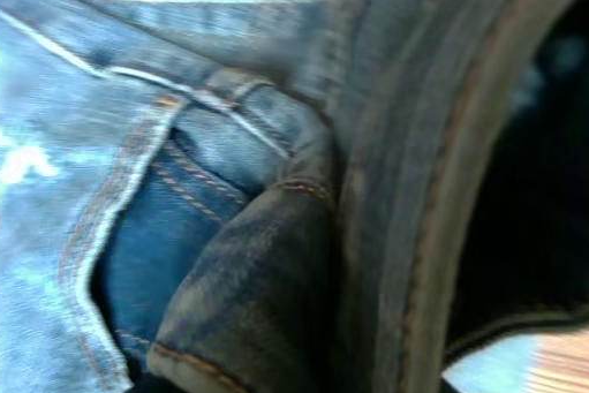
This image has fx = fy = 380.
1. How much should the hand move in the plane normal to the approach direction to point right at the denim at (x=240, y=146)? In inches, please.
Left: 0.9 in, then up: 1.1 in.
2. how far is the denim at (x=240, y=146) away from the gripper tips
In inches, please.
3.2 in.
